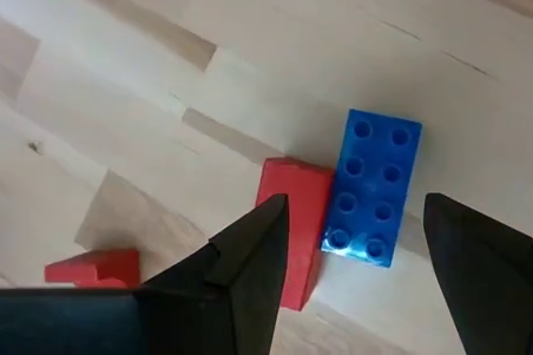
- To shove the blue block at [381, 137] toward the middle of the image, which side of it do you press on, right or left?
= right
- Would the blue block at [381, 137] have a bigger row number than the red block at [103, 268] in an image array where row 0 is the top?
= no
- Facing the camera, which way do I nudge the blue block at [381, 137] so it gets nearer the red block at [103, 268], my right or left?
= right
